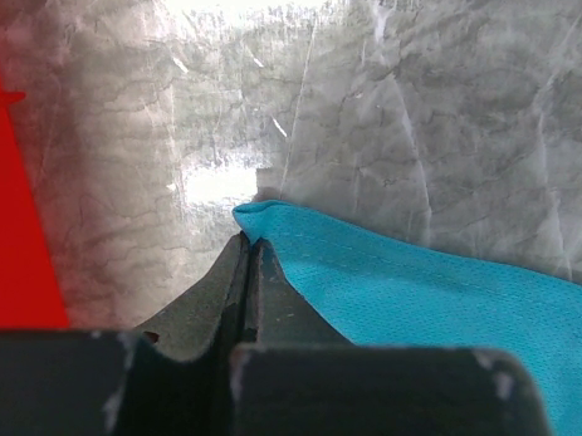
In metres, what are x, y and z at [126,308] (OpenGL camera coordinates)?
(-0.061, -0.034, -0.183)

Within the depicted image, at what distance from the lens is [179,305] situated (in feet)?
0.302

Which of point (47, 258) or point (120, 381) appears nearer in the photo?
point (120, 381)

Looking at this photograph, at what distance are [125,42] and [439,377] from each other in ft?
0.439

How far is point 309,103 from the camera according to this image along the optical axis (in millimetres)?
137

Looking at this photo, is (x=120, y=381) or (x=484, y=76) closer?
(x=120, y=381)

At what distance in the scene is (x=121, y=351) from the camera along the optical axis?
1.37 inches

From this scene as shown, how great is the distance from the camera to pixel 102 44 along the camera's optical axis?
0.454 feet

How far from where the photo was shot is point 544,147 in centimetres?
13.3

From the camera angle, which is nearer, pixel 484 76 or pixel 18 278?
pixel 484 76

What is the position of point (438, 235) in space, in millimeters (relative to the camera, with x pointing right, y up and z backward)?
(44, -5, -149)

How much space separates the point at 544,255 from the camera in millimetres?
147

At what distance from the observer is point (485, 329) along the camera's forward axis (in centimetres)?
15.7

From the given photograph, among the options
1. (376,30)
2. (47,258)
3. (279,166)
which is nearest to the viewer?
(376,30)

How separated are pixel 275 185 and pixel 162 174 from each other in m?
0.037

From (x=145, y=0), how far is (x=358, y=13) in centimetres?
5.9

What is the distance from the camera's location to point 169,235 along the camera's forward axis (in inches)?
6.49

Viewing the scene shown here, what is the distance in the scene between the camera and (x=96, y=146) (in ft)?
0.505

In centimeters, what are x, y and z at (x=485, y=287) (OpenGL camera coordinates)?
(5.9, -2.1, -15.2)

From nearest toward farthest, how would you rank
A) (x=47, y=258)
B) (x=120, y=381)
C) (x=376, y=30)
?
(x=120, y=381), (x=376, y=30), (x=47, y=258)

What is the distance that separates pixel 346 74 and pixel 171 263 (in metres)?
0.087

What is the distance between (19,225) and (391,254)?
118 mm
